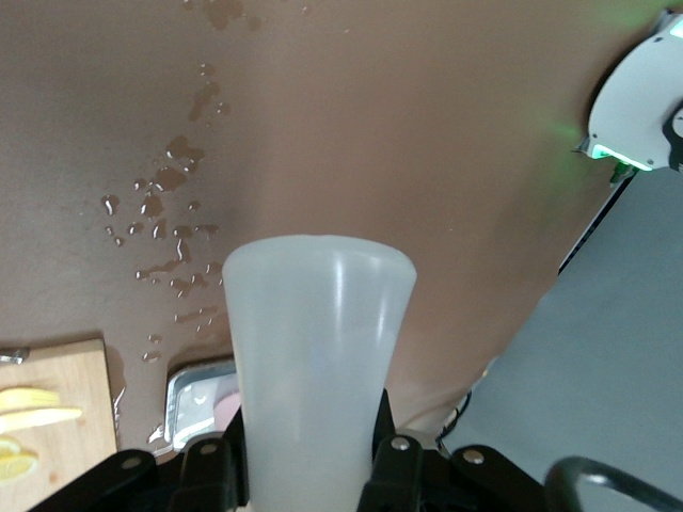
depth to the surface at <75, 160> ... 30.8 centimetres
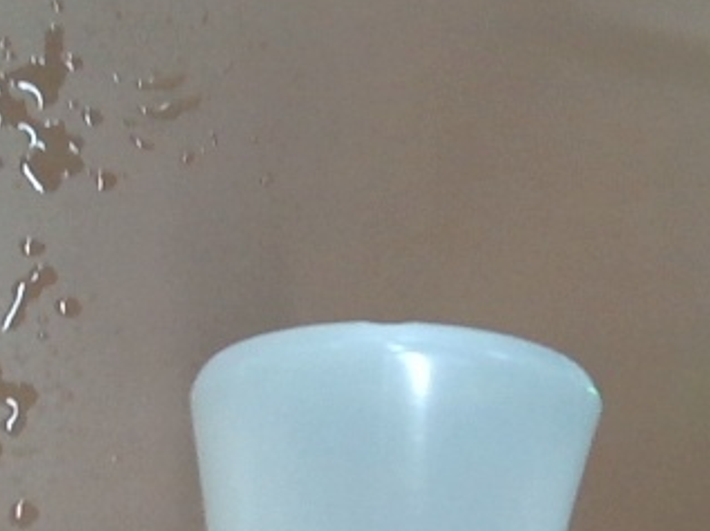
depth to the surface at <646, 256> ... 53.9 centimetres
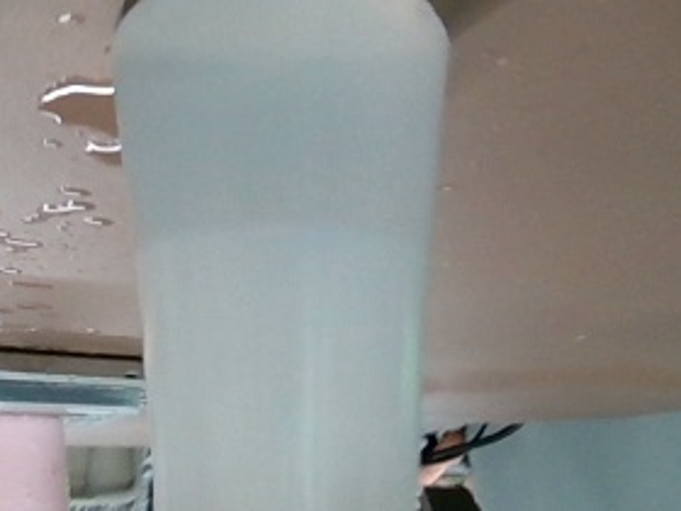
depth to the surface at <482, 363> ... 73.2 centimetres
